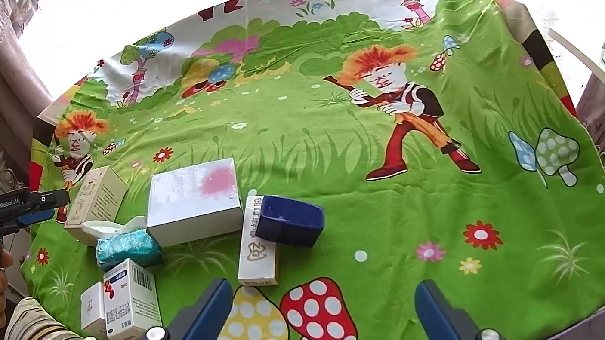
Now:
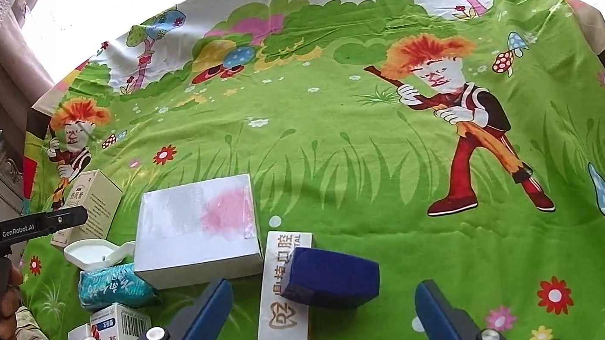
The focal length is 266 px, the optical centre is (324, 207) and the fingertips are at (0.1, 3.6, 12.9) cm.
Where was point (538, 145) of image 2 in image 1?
[466, 124]
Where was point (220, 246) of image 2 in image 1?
[211, 204]
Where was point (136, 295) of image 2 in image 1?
[145, 253]
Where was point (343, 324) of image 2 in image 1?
[302, 258]
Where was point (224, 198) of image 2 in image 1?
[214, 174]
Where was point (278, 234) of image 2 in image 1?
[254, 197]
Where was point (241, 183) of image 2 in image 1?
[227, 164]
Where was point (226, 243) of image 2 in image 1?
[215, 202]
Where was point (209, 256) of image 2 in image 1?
[202, 211]
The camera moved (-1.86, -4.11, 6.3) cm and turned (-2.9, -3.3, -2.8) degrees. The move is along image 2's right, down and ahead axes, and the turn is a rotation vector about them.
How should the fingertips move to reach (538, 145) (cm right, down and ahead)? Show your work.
In image 1: (466, 124)
Lens distortion: too large to triangulate
Estimated depth ≈ 18.1 cm
Right of the camera ≈ 19.7 cm
Down from the camera ≈ -5.8 cm
From the fingertips = (right, down, depth) − fingertips = (19.7, -5.8, 18.1) − (0.1, 3.6, 12.9) = (19.6, -9.4, 5.2) cm
Would closing now pinch that exact spot? no
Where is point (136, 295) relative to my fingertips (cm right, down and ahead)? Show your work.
In image 1: (145, 253)
Lens distortion: too large to triangulate
Estimated depth ≈ 15.1 cm
Right of the camera ≈ -13.8 cm
Down from the camera ≈ 6.5 cm
From the fingertips = (right, down, depth) − fingertips = (-13.8, 6.5, 15.1) − (0.1, 3.6, 12.9) = (-13.9, 2.9, 2.2) cm
Would closing now pinch that exact spot? no
